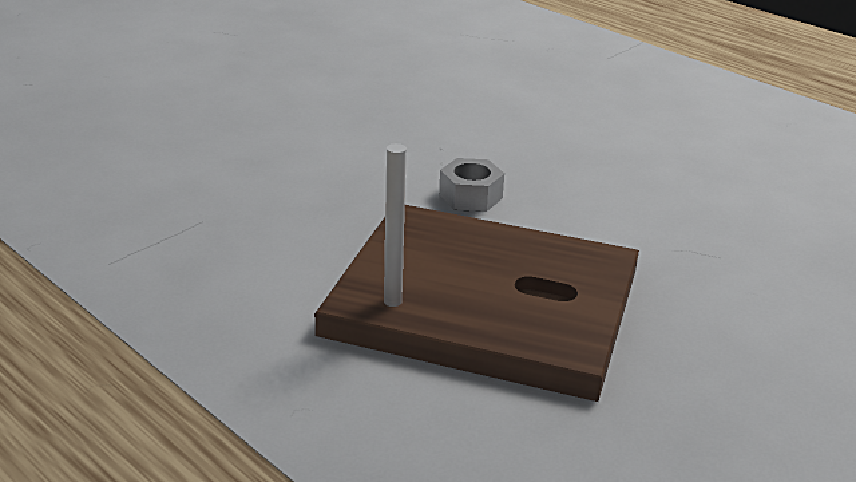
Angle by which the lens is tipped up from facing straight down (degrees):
58
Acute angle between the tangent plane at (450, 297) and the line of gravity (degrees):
90
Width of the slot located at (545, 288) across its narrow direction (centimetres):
1.0
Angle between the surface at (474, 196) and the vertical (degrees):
0
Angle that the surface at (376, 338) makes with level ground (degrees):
90
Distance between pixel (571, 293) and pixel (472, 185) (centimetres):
6.3
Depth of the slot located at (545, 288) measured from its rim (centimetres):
0.5
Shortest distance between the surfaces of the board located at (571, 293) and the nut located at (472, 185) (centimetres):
1.5
